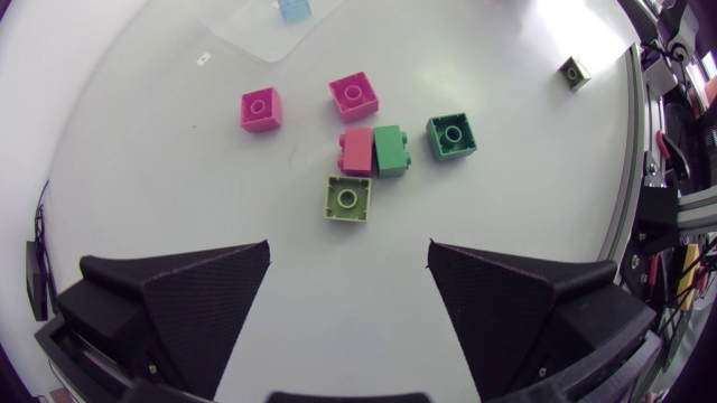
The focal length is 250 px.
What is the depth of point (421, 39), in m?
0.222
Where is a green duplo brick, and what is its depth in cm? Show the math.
Location: (389, 138)
Opposite edges: (375, 153), (404, 149)
Apparent size = √((404 - 375)² + (153 - 149)²) = 29 px
True size ≈ 2.0 cm
Distance = focal length × true size / apparent size = 250 × 2.0 / 29 = 17.2 cm
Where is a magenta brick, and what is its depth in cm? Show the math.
Location: (352, 91)
Opposite edges: (336, 103), (372, 89)
Apparent size = √((372 - 336)² + (103 - 89)²) = 39 px
True size ≈ 3.1 cm
Distance = focal length × true size / apparent size = 250 × 3.1 / 39 = 19.9 cm
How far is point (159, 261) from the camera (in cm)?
5.2
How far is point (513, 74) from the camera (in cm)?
20.6
